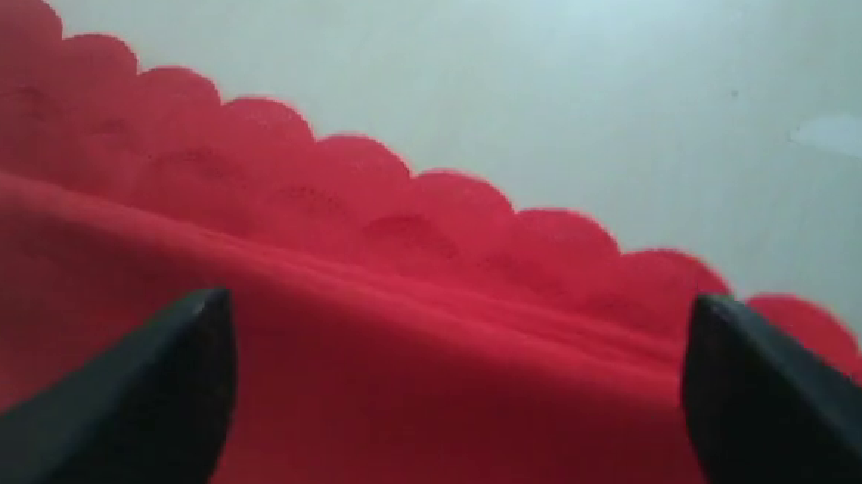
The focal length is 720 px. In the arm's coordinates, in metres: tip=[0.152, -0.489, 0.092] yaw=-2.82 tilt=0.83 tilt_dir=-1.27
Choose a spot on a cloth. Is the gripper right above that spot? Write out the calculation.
Cloth: at (433, 421)
Where the gripper would land: (455, 421)
Gap right in the image: about -0.007 m
Gap up in the image: about 0.000 m
Image right, in the arm's axes = (cos(yaw), sin(yaw)) = (cos(-2.82), sin(-2.82)) = (-0.949, -0.316)
Image up, in the arm's axes = (-sin(yaw), cos(yaw)) = (0.316, -0.949)
Move = gap right * image right + gap up * image up = -0.007 * (-0.949, -0.316) + 0.000 * (0.316, -0.949) = (0.007, 0.002) m
Goal = tip + move = (0.152, -0.489) + (0.007, 0.002) = (0.159, -0.487) m
Distance to move = sqrt(0.007^2 + 0.002^2) = 0.007 m
Lined up (within 0.02 m)? 0.007 < 0.02, so yes
